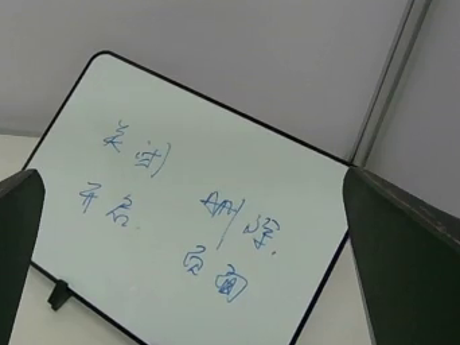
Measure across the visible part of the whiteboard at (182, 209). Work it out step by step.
Real span: about 29.1 cm
Edges: (123, 329), (231, 111)
Span in pixels = sqrt((231 - 123)^2 + (329 - 111)^2) = 243 px
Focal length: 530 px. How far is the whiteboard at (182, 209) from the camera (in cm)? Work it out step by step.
Distance from the camera = focal length * real span / span in pixels = 530 * 29.1 / 243 = 63.5 cm
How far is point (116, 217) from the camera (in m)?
0.659
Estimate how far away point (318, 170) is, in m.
0.609
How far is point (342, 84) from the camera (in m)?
0.836
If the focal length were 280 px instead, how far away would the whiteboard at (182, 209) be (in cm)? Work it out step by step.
Distance from the camera = focal length * real span / span in pixels = 280 * 29.1 / 243 = 33.5 cm
